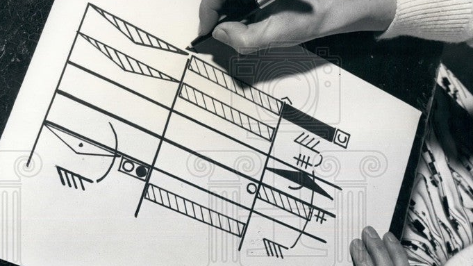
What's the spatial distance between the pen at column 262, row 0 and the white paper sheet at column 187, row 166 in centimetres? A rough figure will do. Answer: 16 cm
